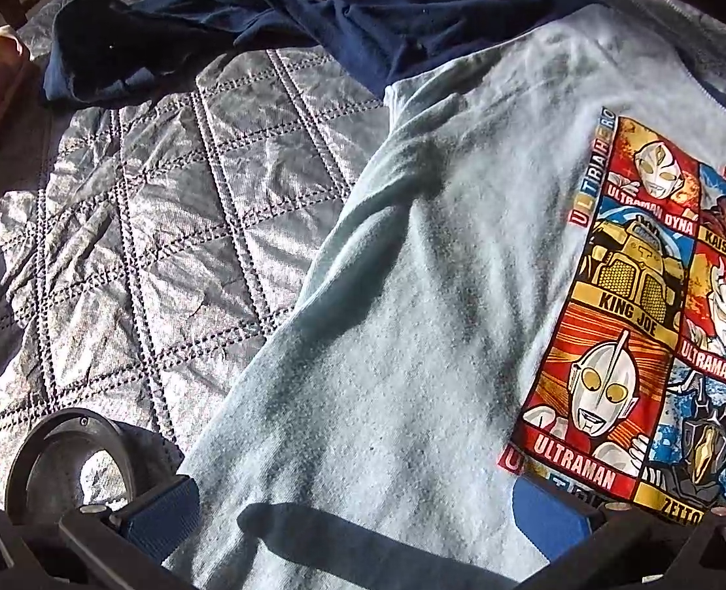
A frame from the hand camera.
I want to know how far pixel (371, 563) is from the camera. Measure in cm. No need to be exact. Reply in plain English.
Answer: Pixel (371, 563) appears at a camera distance of 14 centimeters.
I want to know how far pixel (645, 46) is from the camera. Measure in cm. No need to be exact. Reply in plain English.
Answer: Pixel (645, 46) appears at a camera distance of 25 centimeters.
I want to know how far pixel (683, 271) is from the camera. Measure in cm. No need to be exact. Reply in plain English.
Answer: Pixel (683, 271) appears at a camera distance of 19 centimeters.
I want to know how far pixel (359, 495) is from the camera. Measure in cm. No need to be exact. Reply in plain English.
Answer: Pixel (359, 495) appears at a camera distance of 15 centimeters.
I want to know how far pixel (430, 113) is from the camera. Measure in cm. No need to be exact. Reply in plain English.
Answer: Pixel (430, 113) appears at a camera distance of 22 centimeters.
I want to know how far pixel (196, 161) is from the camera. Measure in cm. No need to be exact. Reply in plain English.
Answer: Pixel (196, 161) appears at a camera distance of 23 centimeters.
